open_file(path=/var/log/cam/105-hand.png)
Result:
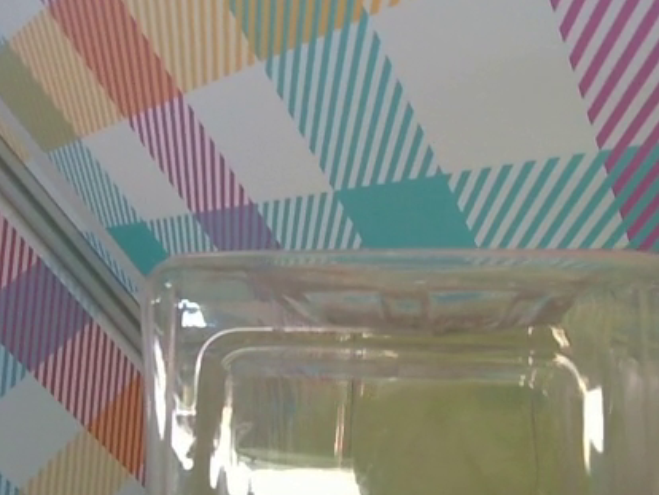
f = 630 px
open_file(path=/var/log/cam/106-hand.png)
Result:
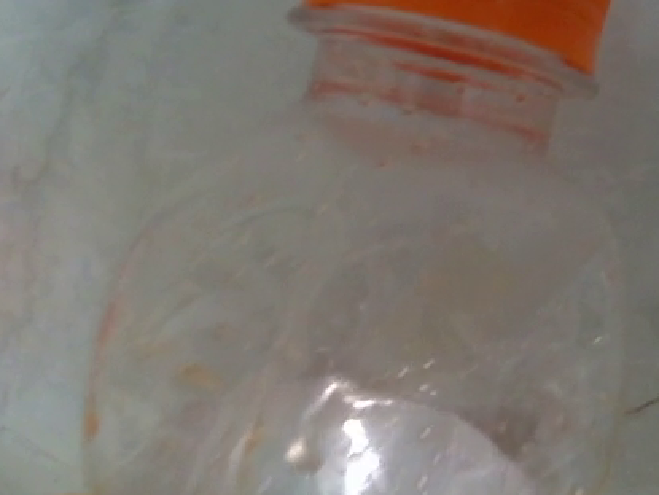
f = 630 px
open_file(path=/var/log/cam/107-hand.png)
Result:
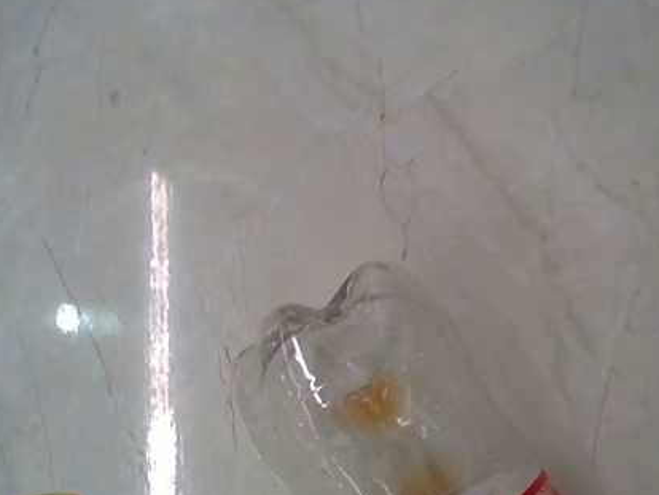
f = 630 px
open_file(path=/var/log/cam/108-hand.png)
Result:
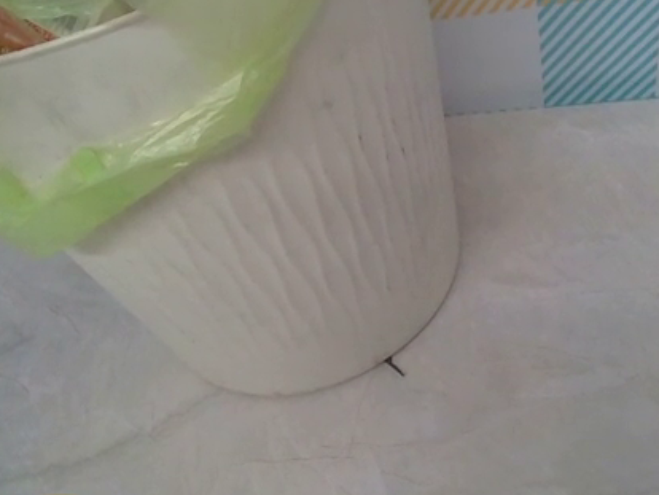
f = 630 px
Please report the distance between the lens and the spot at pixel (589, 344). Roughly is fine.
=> 34 cm
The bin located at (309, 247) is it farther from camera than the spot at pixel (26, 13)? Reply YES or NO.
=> YES
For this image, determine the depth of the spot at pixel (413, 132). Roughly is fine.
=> 31 cm
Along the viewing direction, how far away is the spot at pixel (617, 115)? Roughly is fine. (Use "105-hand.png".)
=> 25 cm
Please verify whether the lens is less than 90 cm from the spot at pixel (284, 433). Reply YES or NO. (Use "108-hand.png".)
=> YES
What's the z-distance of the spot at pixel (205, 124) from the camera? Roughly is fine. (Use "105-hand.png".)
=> 44 cm
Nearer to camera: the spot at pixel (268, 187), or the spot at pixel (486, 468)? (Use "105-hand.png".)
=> The spot at pixel (486, 468)
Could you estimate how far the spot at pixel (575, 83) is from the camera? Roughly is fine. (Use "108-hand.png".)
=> 50 cm
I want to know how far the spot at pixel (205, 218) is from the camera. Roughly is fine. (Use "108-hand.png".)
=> 27 cm
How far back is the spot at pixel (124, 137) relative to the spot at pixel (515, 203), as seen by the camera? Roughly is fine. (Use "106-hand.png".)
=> 4 cm
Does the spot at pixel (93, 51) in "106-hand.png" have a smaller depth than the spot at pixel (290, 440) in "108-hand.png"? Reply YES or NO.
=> YES
